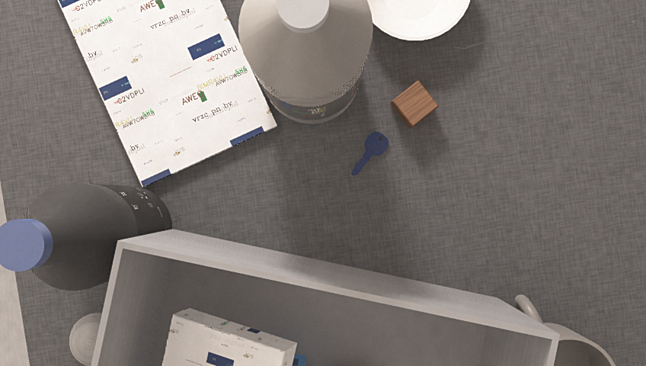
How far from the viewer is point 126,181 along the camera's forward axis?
826mm

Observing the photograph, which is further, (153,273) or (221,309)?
(221,309)

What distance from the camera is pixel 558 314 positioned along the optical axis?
0.822 metres

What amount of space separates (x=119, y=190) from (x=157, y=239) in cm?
5.1

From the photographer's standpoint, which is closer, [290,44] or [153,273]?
[290,44]

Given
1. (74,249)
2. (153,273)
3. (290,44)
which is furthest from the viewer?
(153,273)

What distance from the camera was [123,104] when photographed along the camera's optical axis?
0.816m

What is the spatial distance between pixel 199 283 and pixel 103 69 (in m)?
0.210

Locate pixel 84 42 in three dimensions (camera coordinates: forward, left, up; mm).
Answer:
(817, 214, 126)

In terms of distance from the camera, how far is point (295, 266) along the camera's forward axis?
2.293ft

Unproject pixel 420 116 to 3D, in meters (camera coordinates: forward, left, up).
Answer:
(0.796, -0.085, 0.058)

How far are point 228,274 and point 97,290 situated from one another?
0.394 feet

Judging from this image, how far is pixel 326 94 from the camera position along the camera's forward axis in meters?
0.608

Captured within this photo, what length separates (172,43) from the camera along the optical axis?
0.817 meters

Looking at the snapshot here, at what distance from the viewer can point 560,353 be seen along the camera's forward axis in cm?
81.8

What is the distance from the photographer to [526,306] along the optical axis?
761 millimetres

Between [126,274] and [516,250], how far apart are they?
364 millimetres
